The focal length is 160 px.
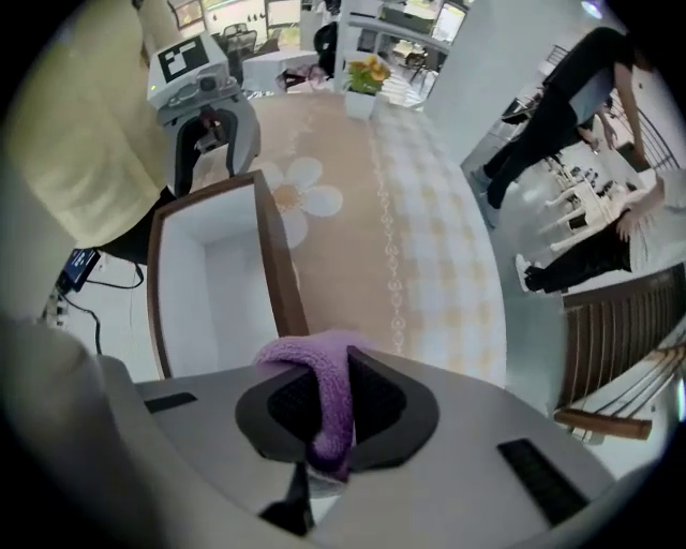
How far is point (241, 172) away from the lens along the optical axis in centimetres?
13.6

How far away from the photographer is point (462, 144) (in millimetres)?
580

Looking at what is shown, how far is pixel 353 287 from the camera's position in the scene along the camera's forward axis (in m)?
0.208

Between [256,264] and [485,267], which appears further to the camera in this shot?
[485,267]

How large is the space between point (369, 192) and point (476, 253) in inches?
8.74

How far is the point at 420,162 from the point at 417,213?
0.148 m

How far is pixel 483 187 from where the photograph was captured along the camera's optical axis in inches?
37.69

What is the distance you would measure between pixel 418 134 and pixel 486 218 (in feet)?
3.309

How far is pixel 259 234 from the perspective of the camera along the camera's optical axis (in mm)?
117

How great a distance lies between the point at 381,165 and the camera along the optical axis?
27.3 centimetres

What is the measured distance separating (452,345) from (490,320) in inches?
3.77

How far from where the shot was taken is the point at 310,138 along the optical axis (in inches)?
10.77

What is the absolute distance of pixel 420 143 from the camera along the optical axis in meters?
0.315

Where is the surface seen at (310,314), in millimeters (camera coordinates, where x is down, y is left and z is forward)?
(55, 42, 194)

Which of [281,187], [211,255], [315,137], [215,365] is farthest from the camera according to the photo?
[315,137]

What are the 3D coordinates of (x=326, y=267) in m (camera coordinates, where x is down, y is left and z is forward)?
(-0.003, 0.024, 0.211)

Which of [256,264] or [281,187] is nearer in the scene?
[256,264]
